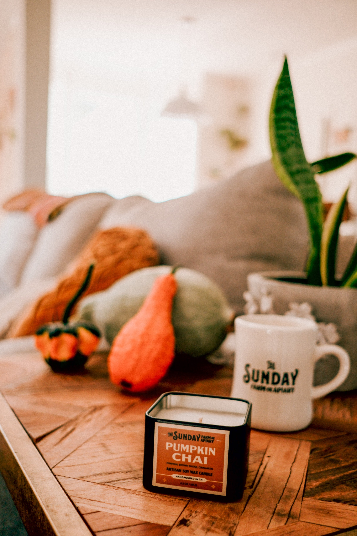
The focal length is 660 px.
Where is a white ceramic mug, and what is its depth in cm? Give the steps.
Location: (281, 369)
Edges: (269, 314), (293, 430)
Span in pixels = sqrt((293 - 269)^2 + (430 - 314)^2) = 118 px
True span ≈ 10.7 cm
Depth = focal length * true span / span in pixels = 660 * 10.7 / 118 = 59.8 cm
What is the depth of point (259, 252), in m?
0.920
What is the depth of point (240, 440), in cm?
49.6
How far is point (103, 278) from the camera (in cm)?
92.6
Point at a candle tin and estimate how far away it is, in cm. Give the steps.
Location: (197, 446)
Edges: (144, 446), (248, 446)
Span in pixels = 248 - 144 = 104 px
True span ≈ 7.9 cm
Depth = focal length * true span / span in pixels = 660 * 7.9 / 104 = 50.1 cm
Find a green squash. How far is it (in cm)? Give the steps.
Location: (187, 308)
Edges: (83, 299), (231, 316)
Span in pixels = sqrt((231 - 83)^2 + (316 - 299)^2) = 149 px
True span ≈ 17.0 cm
Depth = focal length * true span / span in pixels = 660 * 17.0 / 149 = 75.3 cm
